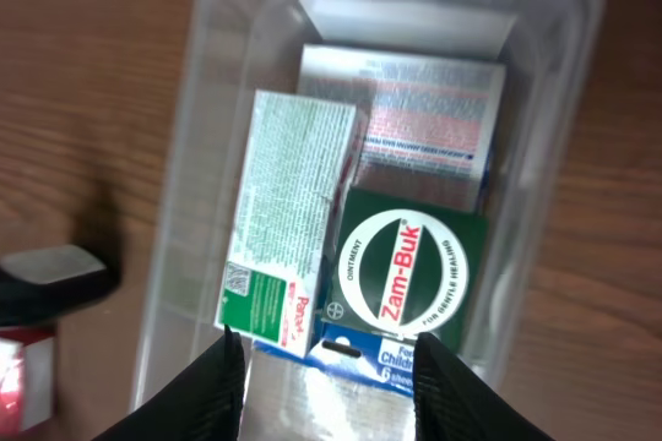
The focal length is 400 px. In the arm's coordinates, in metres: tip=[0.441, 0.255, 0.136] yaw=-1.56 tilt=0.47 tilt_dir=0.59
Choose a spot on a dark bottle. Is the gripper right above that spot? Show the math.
Dark bottle: pixel (33, 286)
Spot straight below the gripper: (380, 288)
Gap right in the image ≈ -0.198 m
Gap up in the image ≈ -0.010 m
Image right, in the arm's axes = (cos(yaw), sin(yaw)) = (cos(-1.56), sin(-1.56)) = (0.011, -1.000)
Image up, in the arm's axes = (-sin(yaw), cos(yaw)) = (1.000, 0.011)
Move = gap right · image right + gap up · image up = -0.198 · (0.011, -1.000) + (-0.010) · (1.000, 0.011) = (-0.012, 0.198) m
Goal = tip + move = (0.441, 0.255) + (-0.012, 0.198) = (0.429, 0.453) m
Length of the move = √((-0.012)² + 0.198²) = 0.198 m
Lined up (within 0.02 m)? 0.198 ≥ 0.02, so no
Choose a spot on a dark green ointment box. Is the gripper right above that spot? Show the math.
Dark green ointment box: pixel (410, 243)
Spot straight below the gripper: (380, 288)
Gap right in the image ≈ 0.013 m
Gap up in the image ≈ 0.022 m
Image right, in the arm's axes = (cos(yaw), sin(yaw)) = (cos(-1.56), sin(-1.56)) = (0.011, -1.000)
Image up, in the arm's axes = (-sin(yaw), cos(yaw)) = (1.000, 0.011)
Move = gap right · image right + gap up · image up = 0.013 · (0.011, -1.000) + 0.022 · (1.000, 0.011) = (0.022, -0.013) m
Goal = tip + move = (0.441, 0.255) + (0.022, -0.013) = (0.463, 0.242) m
Length of the move = √(0.022² + (-0.013)²) = 0.026 m
Lined up (within 0.02 m)? 0.026 ≥ 0.02, so no
